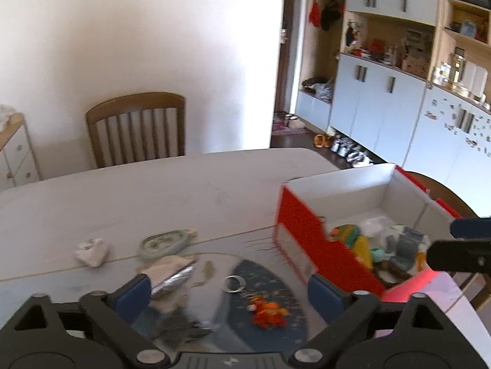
Input: The oval tag at (163, 243) is how far from the camera?
Output: 39.7 centimetres
Input: Give me the direct distance from the foil packet at (171, 279) to the orange toy at (268, 316).
Output: 12.6 centimetres
Input: How long is the orange toy at (268, 316) at its longest point?
Output: 5.1 centimetres
